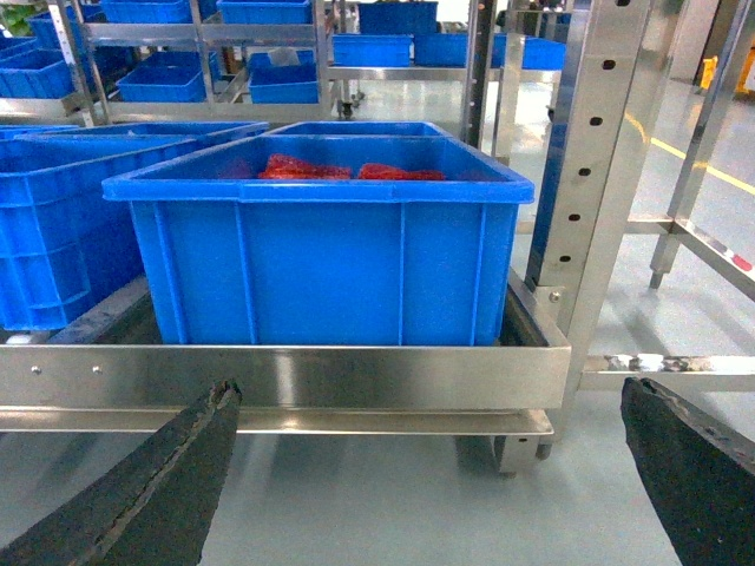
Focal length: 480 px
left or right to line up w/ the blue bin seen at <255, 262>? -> To line up with the blue bin seen at <255, 262>, the gripper must shift left.
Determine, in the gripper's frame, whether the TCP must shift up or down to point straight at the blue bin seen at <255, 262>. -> In the gripper's own frame, the vertical direction toward the blue bin seen at <255, 262> is down.
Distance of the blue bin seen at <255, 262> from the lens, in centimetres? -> Measured from the camera, the blue bin seen at <255, 262> is 41.7 centimeters away.
